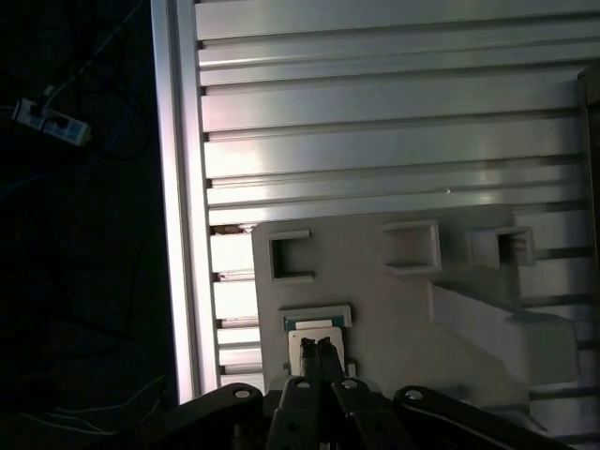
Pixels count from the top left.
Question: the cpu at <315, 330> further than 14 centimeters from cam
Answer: yep

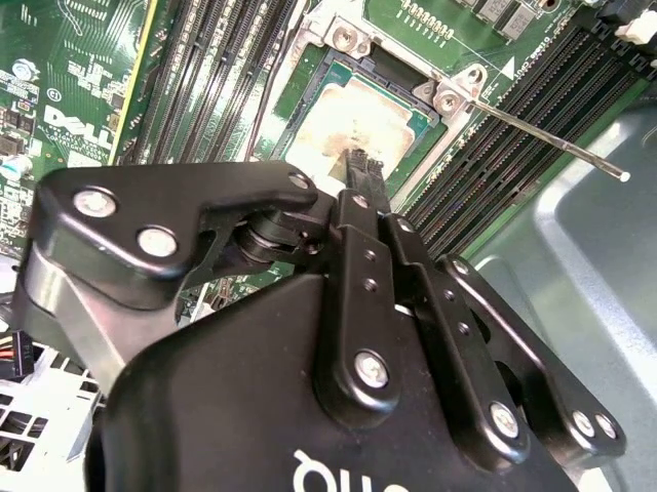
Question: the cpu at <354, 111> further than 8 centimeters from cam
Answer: yep

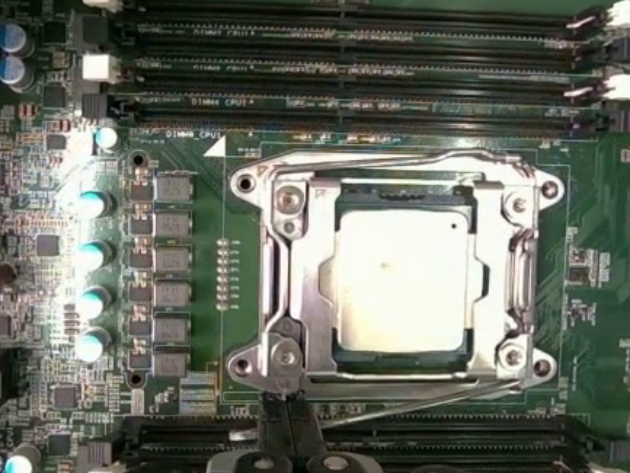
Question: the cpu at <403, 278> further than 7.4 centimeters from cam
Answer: yep

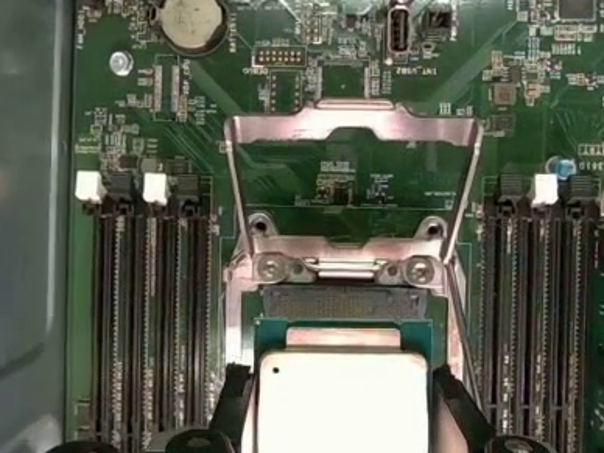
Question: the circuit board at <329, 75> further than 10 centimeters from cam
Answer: yep

